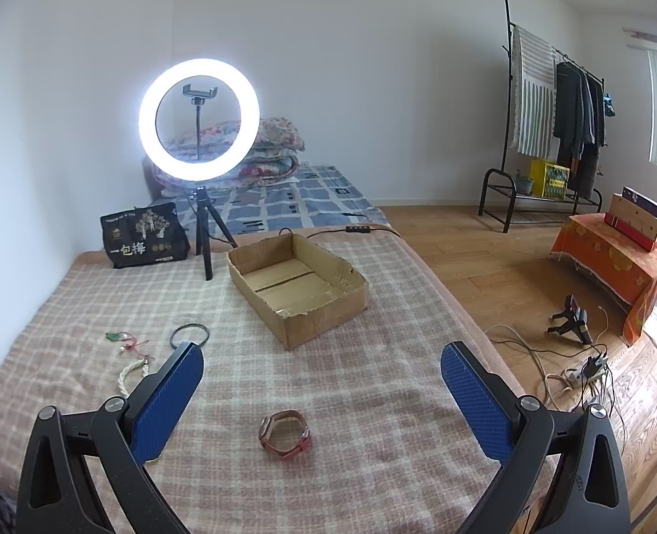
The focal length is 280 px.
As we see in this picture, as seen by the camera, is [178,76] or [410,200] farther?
[410,200]

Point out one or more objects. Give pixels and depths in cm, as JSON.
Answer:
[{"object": "rose-coloured leather-strap wristwatch", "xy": [285, 430], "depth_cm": 29.7}]

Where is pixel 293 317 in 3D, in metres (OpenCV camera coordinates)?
(-0.048, 0.069, 0.382)

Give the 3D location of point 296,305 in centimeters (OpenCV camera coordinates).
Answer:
(-5.6, 6.9, 49.9)

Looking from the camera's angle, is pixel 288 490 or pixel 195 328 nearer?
pixel 288 490

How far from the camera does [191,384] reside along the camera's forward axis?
0.09 m

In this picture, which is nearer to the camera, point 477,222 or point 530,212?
point 477,222

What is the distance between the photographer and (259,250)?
0.60 m

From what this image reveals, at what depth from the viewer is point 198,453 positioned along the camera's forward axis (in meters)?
0.26

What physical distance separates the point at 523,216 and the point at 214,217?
2.26 meters

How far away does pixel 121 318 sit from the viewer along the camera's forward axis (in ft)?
1.46

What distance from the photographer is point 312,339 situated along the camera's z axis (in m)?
0.43

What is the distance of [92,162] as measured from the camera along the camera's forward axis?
67.5 cm

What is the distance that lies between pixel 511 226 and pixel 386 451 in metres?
1.99

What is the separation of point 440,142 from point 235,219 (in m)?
1.59

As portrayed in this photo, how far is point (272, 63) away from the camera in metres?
1.36

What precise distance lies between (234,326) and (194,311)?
9.6 centimetres

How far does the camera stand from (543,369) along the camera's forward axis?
69.4 cm
